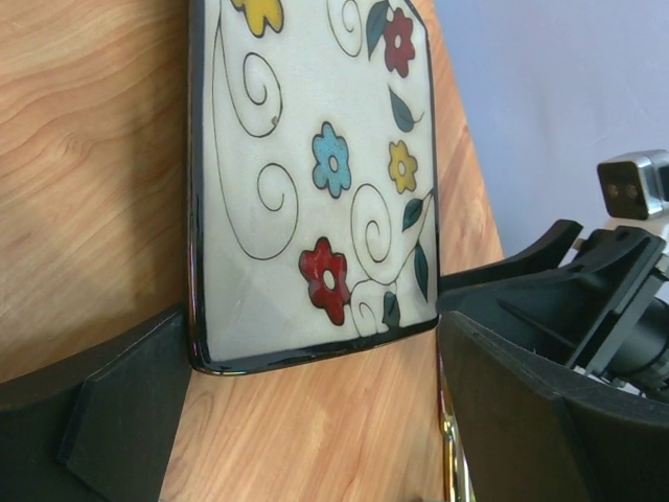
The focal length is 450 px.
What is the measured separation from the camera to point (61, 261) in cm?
11.6

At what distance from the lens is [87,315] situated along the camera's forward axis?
121mm

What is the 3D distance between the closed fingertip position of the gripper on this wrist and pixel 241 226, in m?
0.040

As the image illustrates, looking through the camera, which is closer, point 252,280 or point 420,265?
point 252,280

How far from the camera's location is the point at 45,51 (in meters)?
0.116

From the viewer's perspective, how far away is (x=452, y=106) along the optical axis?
0.413 metres

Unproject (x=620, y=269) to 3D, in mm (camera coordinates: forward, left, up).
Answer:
(254, -158, -10)

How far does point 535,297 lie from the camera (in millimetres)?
265

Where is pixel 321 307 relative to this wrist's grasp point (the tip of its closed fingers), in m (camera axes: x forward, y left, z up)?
(0.043, -0.001, -0.004)

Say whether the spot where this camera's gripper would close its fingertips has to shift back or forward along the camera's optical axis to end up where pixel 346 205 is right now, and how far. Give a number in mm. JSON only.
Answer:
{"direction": "forward", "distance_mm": 77}

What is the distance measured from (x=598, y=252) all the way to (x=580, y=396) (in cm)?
22.2

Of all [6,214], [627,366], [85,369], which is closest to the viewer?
[85,369]

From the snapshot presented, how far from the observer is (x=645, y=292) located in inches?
10.19

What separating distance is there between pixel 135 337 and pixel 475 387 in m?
0.082

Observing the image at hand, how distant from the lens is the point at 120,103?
0.439ft

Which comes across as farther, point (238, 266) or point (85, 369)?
point (238, 266)

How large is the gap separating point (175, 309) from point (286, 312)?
0.052 meters

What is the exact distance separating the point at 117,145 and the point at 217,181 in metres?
0.031

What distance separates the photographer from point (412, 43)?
30.1cm

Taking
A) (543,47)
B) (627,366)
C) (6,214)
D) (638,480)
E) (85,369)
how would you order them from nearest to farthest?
(638,480) → (85,369) → (6,214) → (627,366) → (543,47)

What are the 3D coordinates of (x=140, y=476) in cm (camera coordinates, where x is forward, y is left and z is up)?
(10.0, 4.4, -5.1)

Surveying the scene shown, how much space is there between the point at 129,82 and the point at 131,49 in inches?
0.42

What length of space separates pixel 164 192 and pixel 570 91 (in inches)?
17.50

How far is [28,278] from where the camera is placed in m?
0.109

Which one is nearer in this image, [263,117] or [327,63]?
[263,117]

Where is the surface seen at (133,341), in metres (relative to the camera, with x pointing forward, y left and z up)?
(0.102, 0.046, -0.021)

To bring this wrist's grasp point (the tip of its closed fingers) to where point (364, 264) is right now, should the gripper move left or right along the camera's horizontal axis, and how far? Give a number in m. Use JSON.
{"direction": "right", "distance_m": 0.022}
